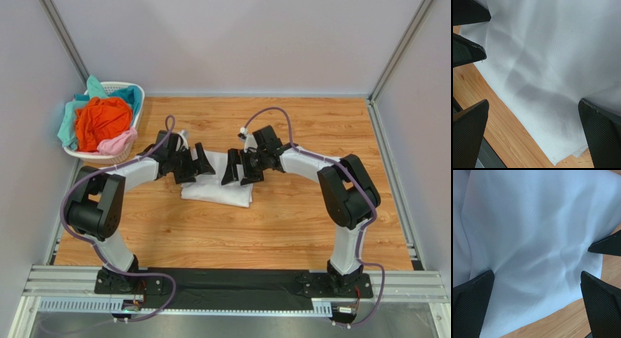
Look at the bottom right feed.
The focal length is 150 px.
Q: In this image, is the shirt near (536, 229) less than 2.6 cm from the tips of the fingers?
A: no
